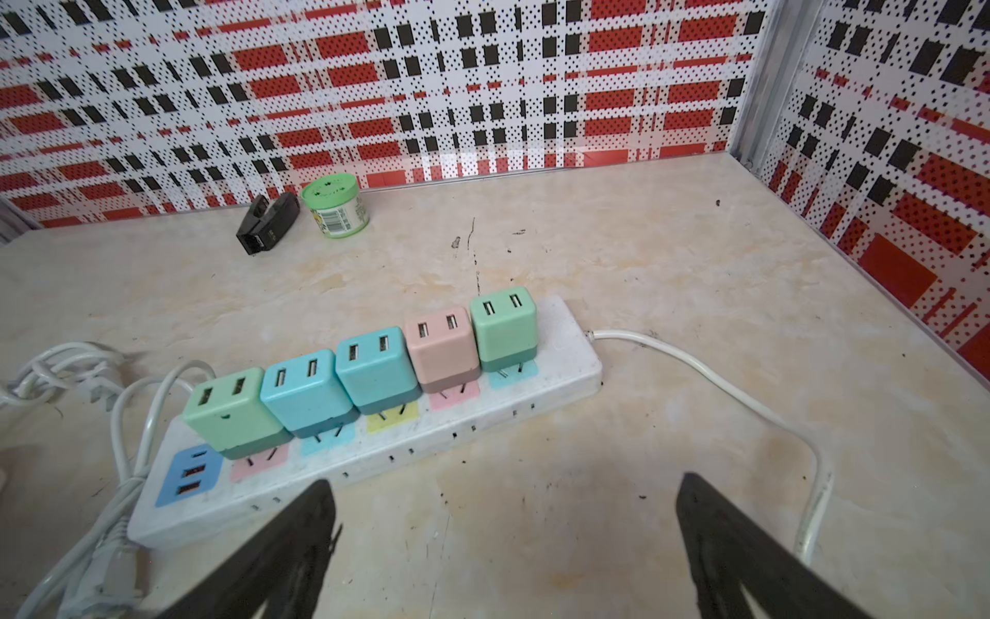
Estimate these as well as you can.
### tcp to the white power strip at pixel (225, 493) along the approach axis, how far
7.5 cm.

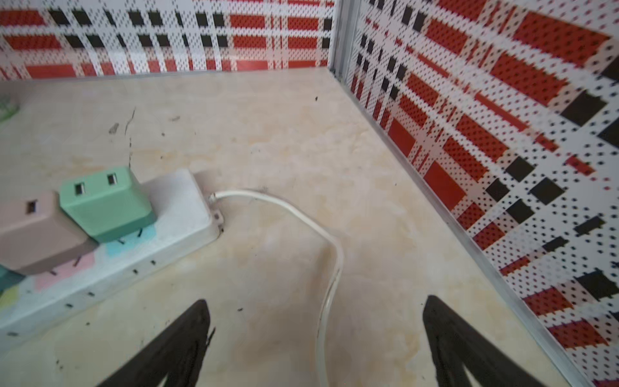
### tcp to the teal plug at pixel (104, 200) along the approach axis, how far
6.9 cm.

